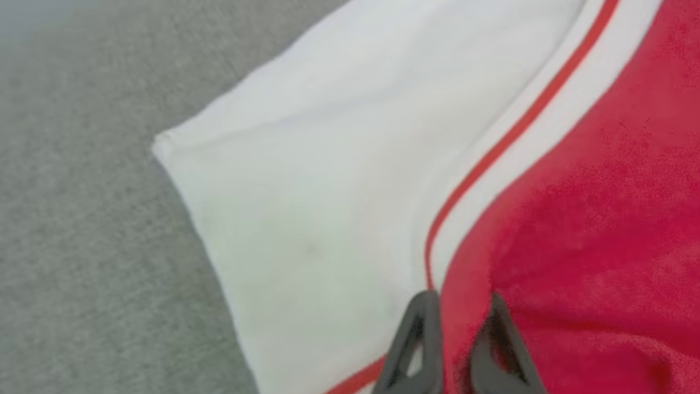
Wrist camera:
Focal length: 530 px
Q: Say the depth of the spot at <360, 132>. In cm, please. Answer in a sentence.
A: The estimated depth of the spot at <360, 132> from the camera is 14.0 cm.
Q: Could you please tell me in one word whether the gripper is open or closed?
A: Closed
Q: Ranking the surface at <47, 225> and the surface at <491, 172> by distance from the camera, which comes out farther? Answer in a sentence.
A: When the surface at <47, 225> and the surface at <491, 172> are compared by camera distance, the farther is the surface at <47, 225>.
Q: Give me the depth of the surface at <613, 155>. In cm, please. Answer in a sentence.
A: The surface at <613, 155> appears at a camera distance of 11.1 cm.
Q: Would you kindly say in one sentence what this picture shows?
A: A gripper with dark fingers is pinching a fold of red and white cloth with a red stripe, over a grey textured surface.
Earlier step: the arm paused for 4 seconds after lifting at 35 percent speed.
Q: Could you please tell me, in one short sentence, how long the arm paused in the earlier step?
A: The arm paused for 4 seconds.
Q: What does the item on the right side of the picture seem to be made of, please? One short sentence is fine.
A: It seems to be made of soft fabric.
